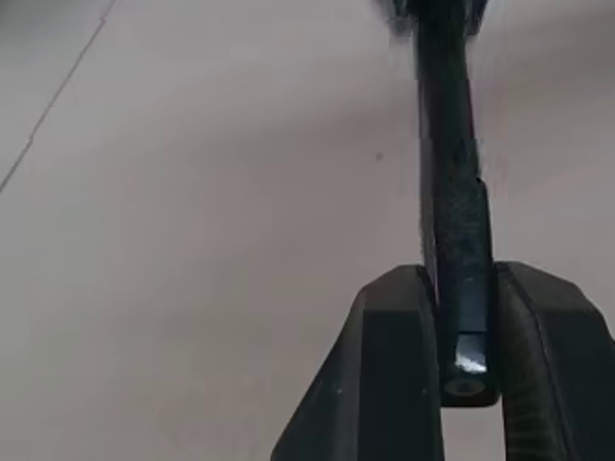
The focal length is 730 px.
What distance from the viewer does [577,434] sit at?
63 mm

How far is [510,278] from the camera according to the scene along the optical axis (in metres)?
0.091

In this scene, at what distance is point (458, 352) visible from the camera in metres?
0.091

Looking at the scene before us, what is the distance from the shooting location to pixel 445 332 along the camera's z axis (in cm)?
9.2

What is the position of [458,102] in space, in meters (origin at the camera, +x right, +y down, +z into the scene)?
(0.023, -0.019, 0.109)

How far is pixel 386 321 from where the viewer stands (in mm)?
80

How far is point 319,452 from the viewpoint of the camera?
67 millimetres

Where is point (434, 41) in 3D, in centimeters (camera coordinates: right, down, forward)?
(2.1, -3.1, 11.9)

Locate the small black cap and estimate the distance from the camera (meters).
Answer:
(464, 341), 0.091 meters

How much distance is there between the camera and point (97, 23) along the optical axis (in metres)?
0.452

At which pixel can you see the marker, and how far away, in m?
(443, 99), 0.109 m

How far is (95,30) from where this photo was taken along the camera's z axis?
0.446m
